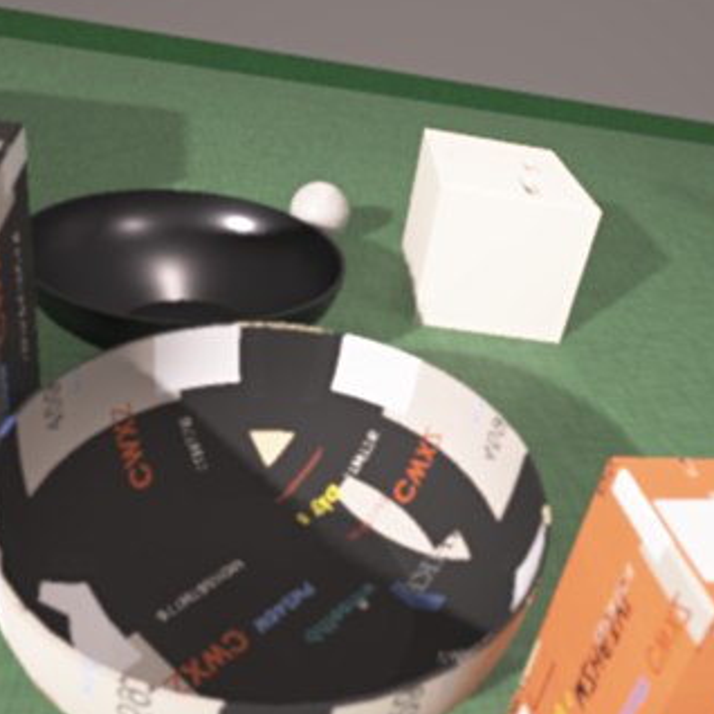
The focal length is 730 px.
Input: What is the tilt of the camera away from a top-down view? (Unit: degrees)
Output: 59
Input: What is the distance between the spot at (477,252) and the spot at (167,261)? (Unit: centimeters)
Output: 13.4
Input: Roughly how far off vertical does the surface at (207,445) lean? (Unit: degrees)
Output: 40
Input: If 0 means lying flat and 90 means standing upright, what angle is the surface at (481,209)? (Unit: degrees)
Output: 90
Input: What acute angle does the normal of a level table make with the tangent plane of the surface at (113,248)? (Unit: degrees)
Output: 45
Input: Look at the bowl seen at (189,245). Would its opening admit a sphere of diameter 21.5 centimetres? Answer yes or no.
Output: no
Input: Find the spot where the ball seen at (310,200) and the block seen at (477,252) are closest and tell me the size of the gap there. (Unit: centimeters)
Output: 3.3
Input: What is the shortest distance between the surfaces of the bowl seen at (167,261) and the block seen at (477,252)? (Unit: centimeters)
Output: 4.2
